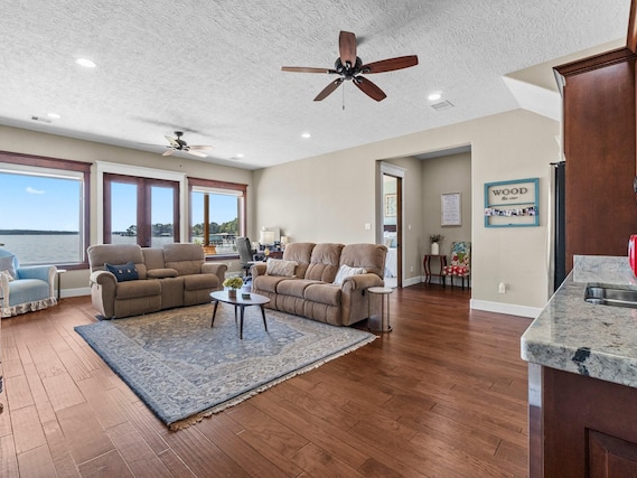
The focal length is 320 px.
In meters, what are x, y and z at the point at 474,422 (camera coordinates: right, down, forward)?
(0.96, 1.13, 1.93)

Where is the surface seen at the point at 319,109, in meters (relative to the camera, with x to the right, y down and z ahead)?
(0.02, -1.81, 4.40)

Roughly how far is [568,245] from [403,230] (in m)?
4.67

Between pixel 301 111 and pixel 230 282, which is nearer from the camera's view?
pixel 230 282

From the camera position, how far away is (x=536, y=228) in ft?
13.8

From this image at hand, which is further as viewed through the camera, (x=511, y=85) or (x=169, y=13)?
(x=511, y=85)

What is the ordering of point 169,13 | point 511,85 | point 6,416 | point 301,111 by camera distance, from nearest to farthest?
1. point 6,416
2. point 169,13
3. point 511,85
4. point 301,111

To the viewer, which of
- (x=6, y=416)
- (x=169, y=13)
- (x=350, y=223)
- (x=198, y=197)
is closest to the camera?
(x=6, y=416)

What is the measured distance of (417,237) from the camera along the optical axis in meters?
7.07

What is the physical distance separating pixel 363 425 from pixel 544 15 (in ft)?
10.8

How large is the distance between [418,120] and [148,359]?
4.63 metres

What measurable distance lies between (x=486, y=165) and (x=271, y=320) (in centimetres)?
379

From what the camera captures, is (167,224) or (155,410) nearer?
(155,410)

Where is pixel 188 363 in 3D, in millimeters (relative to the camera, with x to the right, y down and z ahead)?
(-1132, 1087, 2781)

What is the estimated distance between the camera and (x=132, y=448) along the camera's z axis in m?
1.73

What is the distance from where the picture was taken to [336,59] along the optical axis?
3045 millimetres

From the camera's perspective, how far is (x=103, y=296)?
4.11 metres

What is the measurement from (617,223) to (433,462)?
1.68 m

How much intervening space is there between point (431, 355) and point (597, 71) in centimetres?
244

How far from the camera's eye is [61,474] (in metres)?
1.55

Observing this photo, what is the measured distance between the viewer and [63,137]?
565 cm

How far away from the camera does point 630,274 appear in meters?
1.66

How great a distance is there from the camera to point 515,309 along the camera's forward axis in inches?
171
